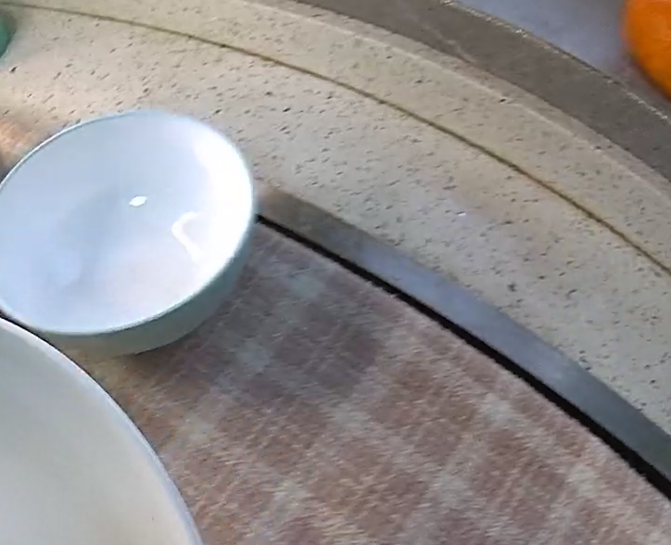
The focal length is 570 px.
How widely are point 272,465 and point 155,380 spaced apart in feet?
0.205

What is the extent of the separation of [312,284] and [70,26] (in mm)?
333

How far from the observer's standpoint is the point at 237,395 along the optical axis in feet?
0.753

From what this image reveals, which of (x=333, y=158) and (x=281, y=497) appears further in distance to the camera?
(x=333, y=158)

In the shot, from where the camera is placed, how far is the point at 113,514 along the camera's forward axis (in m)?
0.115

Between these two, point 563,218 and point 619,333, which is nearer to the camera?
point 619,333

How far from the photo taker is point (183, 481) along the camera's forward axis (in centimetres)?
20.9

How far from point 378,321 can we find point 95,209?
132 millimetres

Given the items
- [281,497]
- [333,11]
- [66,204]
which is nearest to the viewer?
[281,497]

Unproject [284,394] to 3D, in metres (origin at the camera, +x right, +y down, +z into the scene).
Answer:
(-0.021, 0.050, 0.231)

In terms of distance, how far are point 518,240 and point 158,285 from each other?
0.197 meters

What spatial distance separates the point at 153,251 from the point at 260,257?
0.052 m

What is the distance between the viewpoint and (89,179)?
0.770ft

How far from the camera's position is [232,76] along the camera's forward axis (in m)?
0.371

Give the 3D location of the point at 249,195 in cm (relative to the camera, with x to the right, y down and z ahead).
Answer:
(-3.0, -2.9, 21.0)

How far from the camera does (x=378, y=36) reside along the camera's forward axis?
0.321 m

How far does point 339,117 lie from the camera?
35.2 centimetres

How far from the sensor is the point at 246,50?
0.381m

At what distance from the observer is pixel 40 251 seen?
0.716 ft

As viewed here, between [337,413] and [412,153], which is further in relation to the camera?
[412,153]

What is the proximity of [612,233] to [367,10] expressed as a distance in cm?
18.8

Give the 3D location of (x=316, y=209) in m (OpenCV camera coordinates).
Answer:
(-0.009, -0.035, 0.313)

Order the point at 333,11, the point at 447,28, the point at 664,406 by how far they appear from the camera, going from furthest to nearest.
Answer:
the point at 333,11 → the point at 447,28 → the point at 664,406
